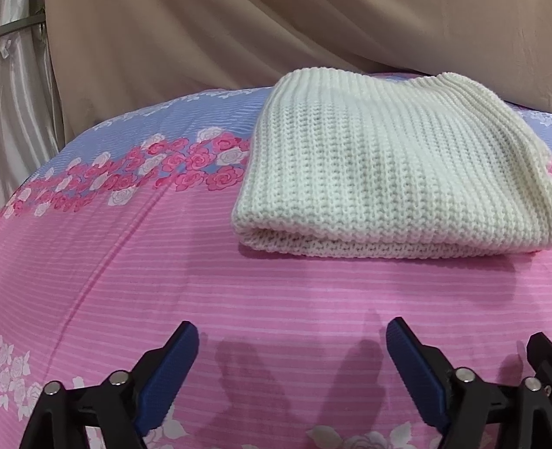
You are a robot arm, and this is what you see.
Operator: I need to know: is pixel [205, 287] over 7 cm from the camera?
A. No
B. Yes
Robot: B.
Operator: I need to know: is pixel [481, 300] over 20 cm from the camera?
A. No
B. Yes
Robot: A.
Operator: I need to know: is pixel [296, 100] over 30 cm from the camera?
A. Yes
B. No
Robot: B.
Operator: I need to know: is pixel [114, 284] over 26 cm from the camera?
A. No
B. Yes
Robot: A.
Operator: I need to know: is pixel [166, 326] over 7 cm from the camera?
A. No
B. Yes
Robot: B.
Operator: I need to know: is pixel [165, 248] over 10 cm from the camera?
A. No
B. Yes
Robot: B.
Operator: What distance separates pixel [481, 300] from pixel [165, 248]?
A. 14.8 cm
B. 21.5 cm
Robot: B.
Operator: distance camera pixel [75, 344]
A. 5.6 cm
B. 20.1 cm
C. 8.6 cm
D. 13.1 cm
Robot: D.
